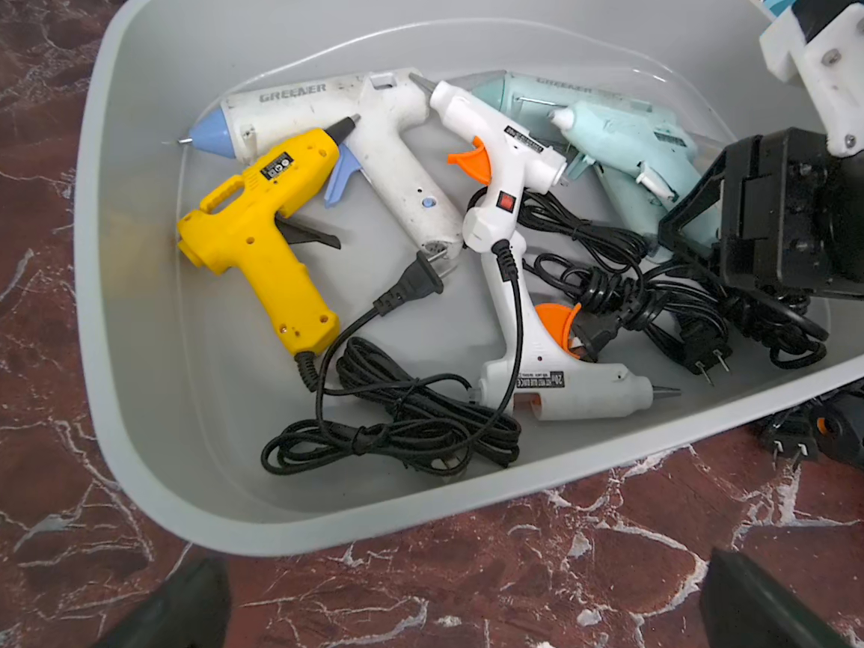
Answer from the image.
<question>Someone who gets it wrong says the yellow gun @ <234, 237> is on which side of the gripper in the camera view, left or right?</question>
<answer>right</answer>
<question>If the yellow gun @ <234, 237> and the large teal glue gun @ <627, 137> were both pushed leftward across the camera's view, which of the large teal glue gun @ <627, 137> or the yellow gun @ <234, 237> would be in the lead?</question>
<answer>the yellow gun</answer>
